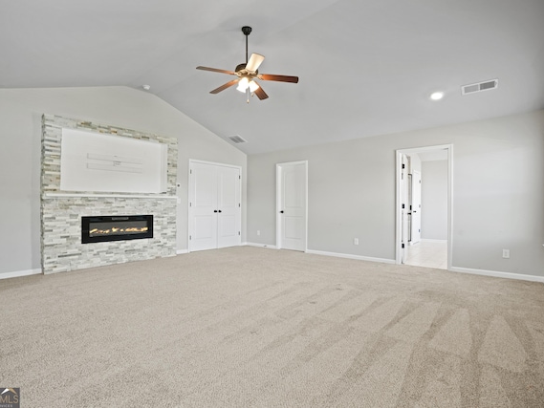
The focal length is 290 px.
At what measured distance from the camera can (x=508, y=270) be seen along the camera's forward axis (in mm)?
4530

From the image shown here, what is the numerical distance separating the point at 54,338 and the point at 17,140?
3.57m

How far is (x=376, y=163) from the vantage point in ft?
19.1

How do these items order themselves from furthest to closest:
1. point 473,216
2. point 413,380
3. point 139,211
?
point 139,211
point 473,216
point 413,380

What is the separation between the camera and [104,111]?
529 centimetres

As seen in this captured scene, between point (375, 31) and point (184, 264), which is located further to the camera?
point (184, 264)

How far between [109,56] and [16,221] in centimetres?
284

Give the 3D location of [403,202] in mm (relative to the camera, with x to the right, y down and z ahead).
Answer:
(2523, -37, 5715)

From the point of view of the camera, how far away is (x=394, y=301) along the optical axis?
3.37m

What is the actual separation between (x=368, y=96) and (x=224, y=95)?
2540 millimetres

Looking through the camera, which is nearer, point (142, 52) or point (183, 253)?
point (142, 52)

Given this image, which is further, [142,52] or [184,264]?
[184,264]

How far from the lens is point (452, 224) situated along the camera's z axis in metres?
4.93

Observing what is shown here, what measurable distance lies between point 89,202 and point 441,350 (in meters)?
5.39

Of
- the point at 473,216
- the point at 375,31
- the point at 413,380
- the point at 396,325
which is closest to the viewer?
the point at 413,380

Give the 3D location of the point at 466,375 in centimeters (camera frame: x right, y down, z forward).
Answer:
(123, 110, 191)

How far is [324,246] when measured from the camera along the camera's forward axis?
6.56m

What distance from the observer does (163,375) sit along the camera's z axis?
185 centimetres

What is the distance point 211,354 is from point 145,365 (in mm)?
445

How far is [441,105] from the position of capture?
458 centimetres

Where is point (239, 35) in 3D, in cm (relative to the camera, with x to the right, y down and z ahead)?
(-42, -216, 376)

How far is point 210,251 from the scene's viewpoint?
678cm

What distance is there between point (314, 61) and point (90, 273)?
4.68 meters
